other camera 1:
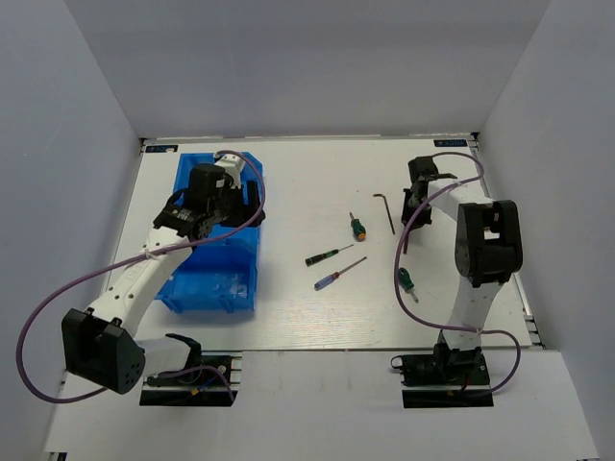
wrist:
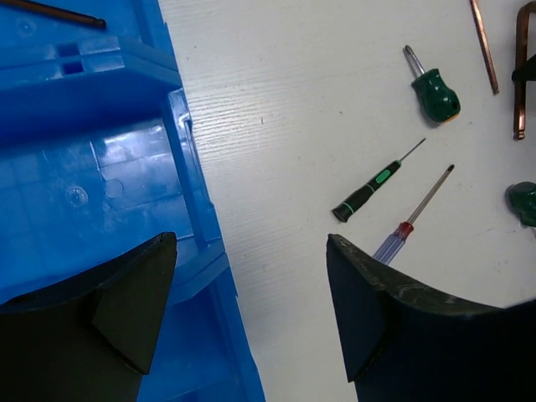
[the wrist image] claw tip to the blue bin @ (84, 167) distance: 22.1 cm
